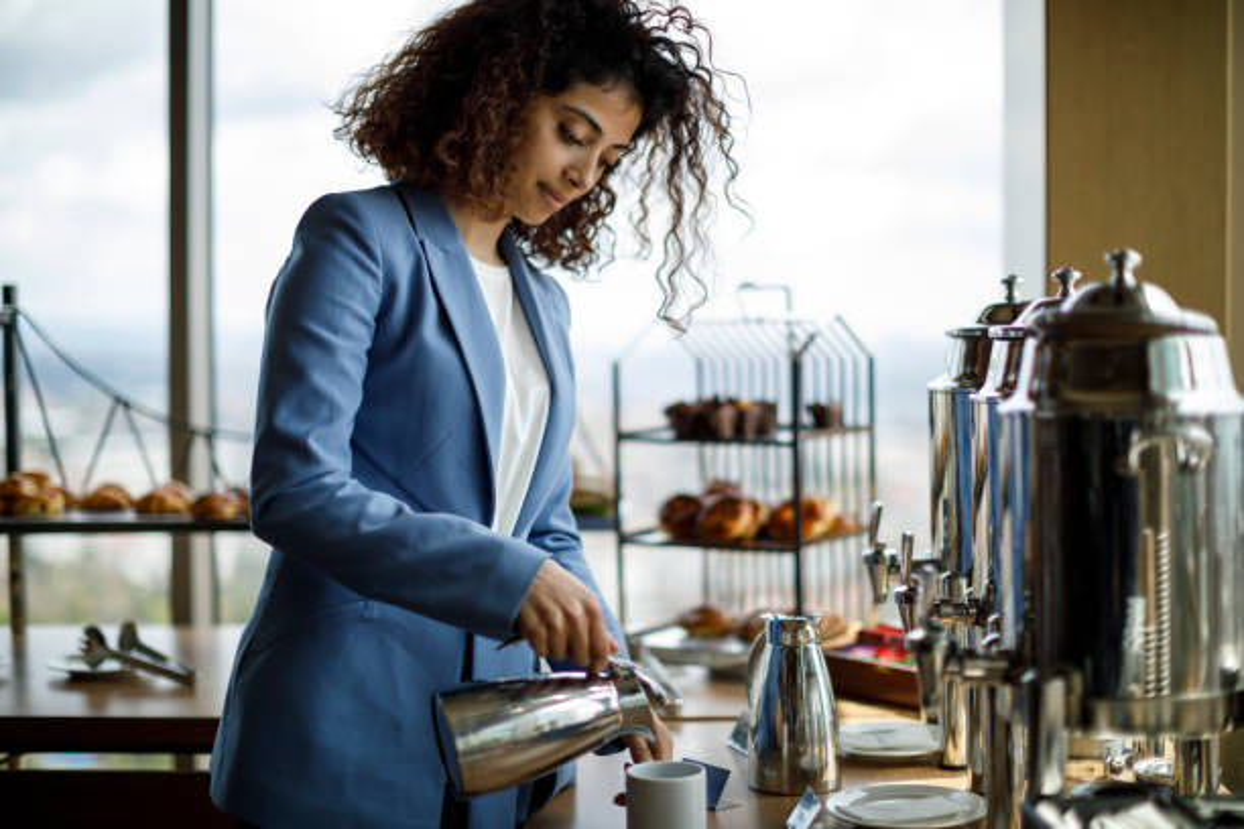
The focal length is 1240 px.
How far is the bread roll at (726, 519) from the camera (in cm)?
275.8
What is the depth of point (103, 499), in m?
2.80
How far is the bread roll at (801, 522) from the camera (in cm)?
278.5
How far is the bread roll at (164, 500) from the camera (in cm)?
278.3
